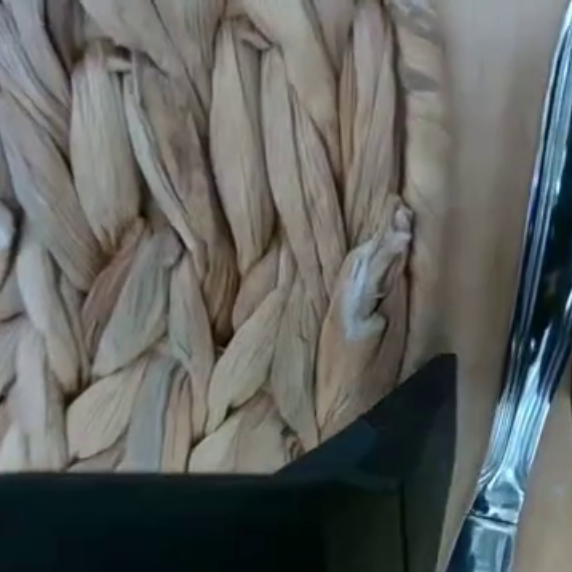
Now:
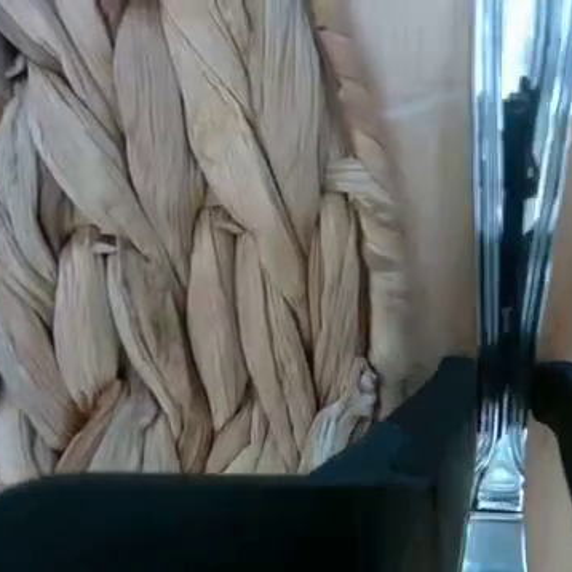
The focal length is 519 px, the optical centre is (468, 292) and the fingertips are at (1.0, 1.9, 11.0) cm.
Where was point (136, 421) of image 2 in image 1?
[160, 260]
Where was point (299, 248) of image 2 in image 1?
[330, 62]
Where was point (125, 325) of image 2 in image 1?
[145, 153]
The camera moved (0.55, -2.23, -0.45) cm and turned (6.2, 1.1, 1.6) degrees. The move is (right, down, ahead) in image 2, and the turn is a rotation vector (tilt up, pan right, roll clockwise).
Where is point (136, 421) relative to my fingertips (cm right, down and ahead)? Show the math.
Same point in image 1: (160, 260)
Lens distortion: small
Corrected for the turn = (160, 260) rotated by (-6.2, -1.1, -1.6) degrees = (146, 325)
Disparity in y = 325 - 421 = -96 px
Pixels from centre = 325 - 292 = 33 px
Depth = (focal length × move down - pixels from centre × move ahead) / disparity = (519 × (-2.23) - 33 × (-0.45)) / (-96) = (-1157.37 - (-14.85)) / (-96) = -1142.52 / (-96) = 11.9 cm
Right of the camera = (x - centre x) × depth / focal length = (136 - 468) × 11.9 / 519 = -7.6 cm
Down from the camera = (y - centre y) × depth / focal length = (421 - 292) × 11.9 / 519 = 3.0 cm
From the fingertips = (right, down, depth) - fingertips = (-7.6, 3.0, 11.9) - (1.0, 1.9, 11.0) = (-8.6, 1.1, 0.9) cm
Between the fingers? no
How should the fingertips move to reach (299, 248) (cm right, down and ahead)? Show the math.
Same point in image 1: (330, 62)
Lens distortion: small
Corrected for the turn = (330, 62) rotated by (-6.2, -1.1, -1.6) degrees = (320, 129)
Disparity in y = 129 - 248 = -119 px
Pixels from centre = 129 - 292 = -163 px
Depth = (focal length × move down - pixels from centre × move ahead) / disparity = (519 × (-2.23) - (-163) × (-0.45)) / (-119) = (-1157.37 - 73.35) / (-119) = -1230.72 / (-119) = 10.3 cm
Right of the camera = (x - centre x) × depth / focal length = (299 - 468) × 10.3 / 519 = -3.4 cm
Down from the camera = (y - centre y) × depth / focal length = (248 - 292) × 10.3 / 519 = -0.9 cm
From the fingertips = (right, down, depth) - fingertips = (-3.4, -0.9, 10.3) - (1.0, 1.9, 11.0) = (-4.4, -2.8, -0.7) cm
Between the fingers? no
